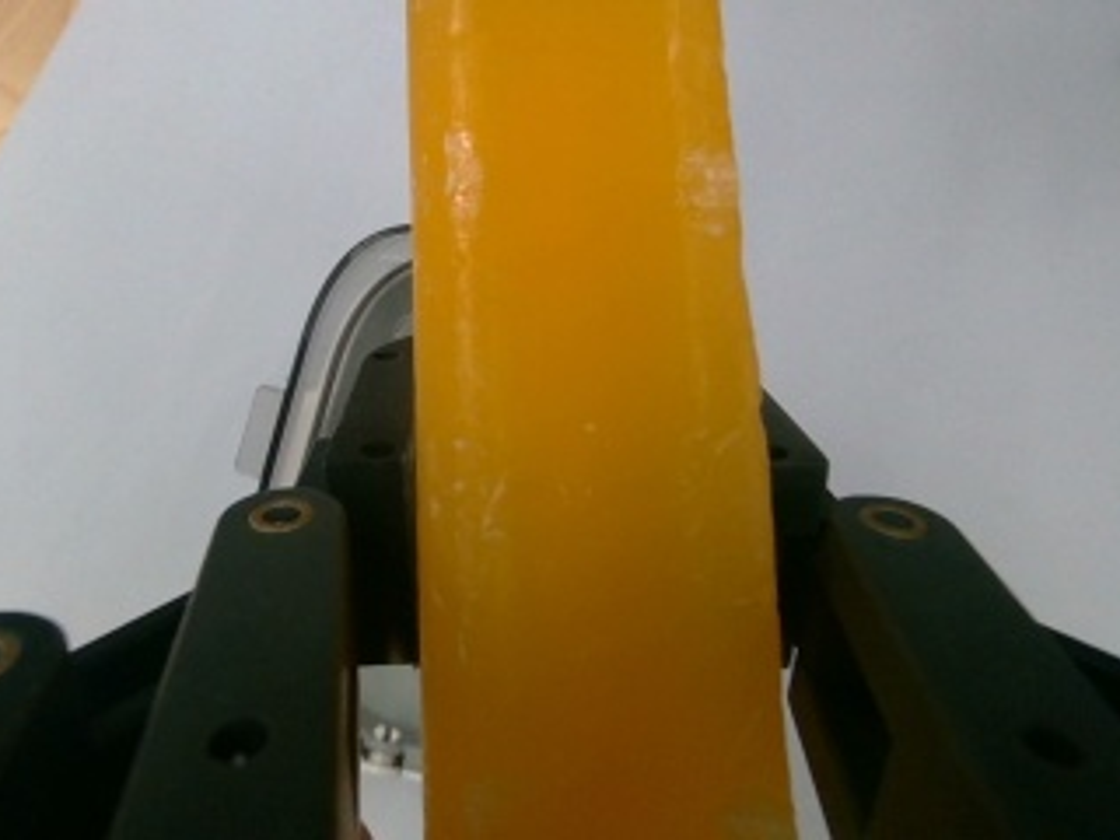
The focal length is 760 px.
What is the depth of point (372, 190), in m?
0.251
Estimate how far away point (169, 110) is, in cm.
26.4
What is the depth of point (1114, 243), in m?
0.230
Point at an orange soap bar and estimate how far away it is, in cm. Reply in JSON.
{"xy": [593, 509], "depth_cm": 7.2}
